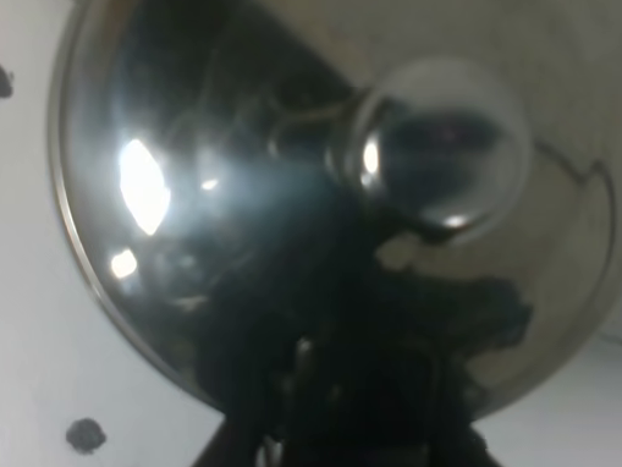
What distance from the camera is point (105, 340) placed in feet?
0.67

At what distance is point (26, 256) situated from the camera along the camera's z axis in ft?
0.68

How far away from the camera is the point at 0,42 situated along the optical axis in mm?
208

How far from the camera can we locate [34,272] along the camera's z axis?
0.21 metres

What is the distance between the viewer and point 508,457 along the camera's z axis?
209mm

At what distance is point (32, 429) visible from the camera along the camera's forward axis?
20.4 cm

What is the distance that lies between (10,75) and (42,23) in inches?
0.67

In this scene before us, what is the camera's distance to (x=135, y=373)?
205mm

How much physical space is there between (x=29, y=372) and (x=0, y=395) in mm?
10

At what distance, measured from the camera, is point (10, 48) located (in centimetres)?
20.8

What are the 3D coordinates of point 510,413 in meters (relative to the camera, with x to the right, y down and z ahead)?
(0.056, 0.051, 0.209)

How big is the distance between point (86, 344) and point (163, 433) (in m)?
0.03

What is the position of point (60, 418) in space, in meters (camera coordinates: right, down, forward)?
(-0.069, 0.051, 0.204)

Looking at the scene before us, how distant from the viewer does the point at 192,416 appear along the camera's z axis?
0.21 meters

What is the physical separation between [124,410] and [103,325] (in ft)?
0.08

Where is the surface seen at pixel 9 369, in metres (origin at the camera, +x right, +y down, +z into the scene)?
(-0.084, 0.038, 0.204)
